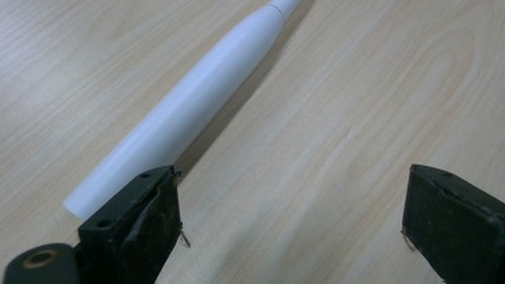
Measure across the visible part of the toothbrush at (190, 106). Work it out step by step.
Physical span: about 2.4 cm
Opposite edges: (172, 89), (207, 123)
Apparent span = sqrt((207 - 172)^2 + (123 - 89)^2) = 49 px
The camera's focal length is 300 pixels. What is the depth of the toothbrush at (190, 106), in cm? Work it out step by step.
Depth = focal length * physical span / apparent span = 300 * 2.4 / 49 = 14.7 cm
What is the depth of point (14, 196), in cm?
15.4
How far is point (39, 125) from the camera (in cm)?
17.3
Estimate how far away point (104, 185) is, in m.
0.13
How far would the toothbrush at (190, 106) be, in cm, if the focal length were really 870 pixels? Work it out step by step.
Depth = focal length * physical span / apparent span = 870 * 2.4 / 49 = 42.6 cm
